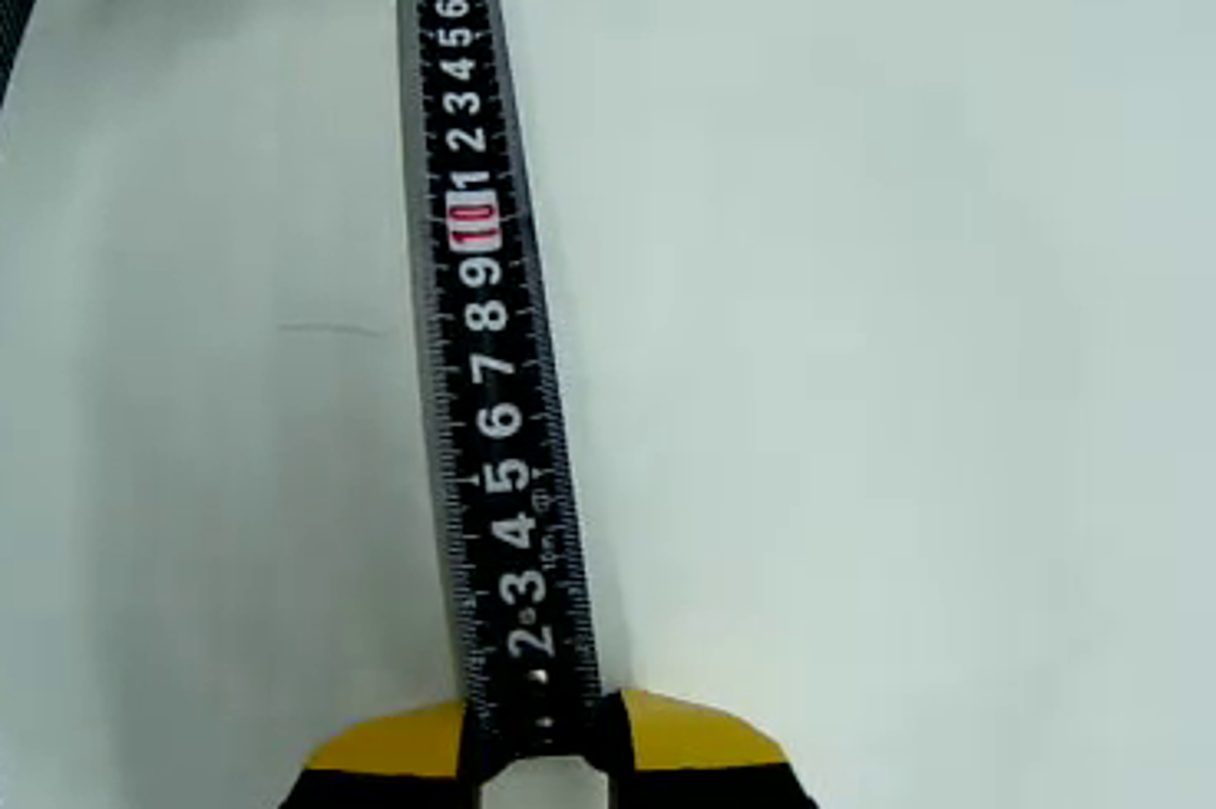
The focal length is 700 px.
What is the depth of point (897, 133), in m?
0.150
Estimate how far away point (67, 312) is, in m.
0.149
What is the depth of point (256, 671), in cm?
12.9
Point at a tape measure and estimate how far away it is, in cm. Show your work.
Position in the image: (494, 411)
Opposite edges: (421, 316), (542, 298)
Size in the image = √((542 − 421)² + (316 − 298)²) = 122 px
Physical size ≈ 2.3 cm
Distance = focal length × physical size ÷ size in the image = 700 × 2.3 ÷ 122 = 13.2 cm
